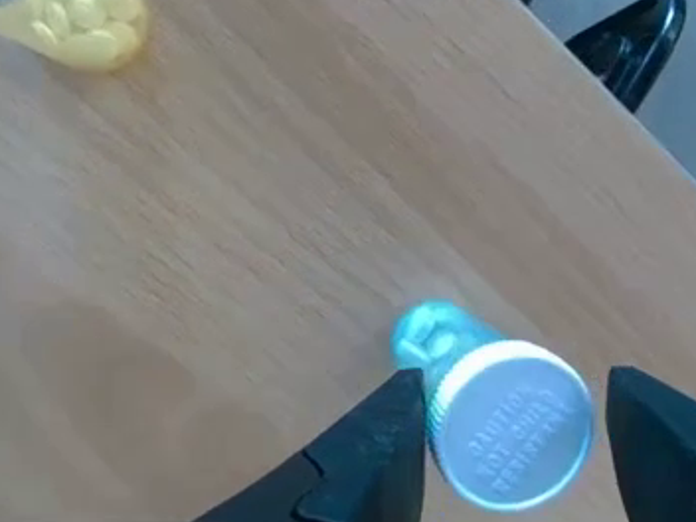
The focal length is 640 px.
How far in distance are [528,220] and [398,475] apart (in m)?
0.102

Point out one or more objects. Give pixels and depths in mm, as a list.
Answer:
- blue-tinted bottle [509,428]: 91 mm

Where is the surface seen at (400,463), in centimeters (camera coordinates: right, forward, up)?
(0.6, 7.7, -2.4)

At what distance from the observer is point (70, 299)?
154mm

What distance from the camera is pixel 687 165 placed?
1121 mm

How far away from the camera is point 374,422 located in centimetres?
8.2

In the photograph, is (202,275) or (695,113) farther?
(695,113)

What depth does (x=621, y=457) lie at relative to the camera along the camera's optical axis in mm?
91

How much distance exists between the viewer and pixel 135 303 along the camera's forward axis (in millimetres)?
156

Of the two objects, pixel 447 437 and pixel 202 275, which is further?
pixel 202 275

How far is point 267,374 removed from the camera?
0.159 meters

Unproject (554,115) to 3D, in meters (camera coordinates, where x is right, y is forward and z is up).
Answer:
(0.053, 0.160, 0.037)

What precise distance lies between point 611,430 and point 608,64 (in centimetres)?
23.3

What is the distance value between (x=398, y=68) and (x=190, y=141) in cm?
5.1

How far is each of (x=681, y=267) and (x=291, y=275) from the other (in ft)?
0.341

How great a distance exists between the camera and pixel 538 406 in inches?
3.57

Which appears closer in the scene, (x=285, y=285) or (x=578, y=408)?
(x=578, y=408)

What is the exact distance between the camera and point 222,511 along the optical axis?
0.209 feet
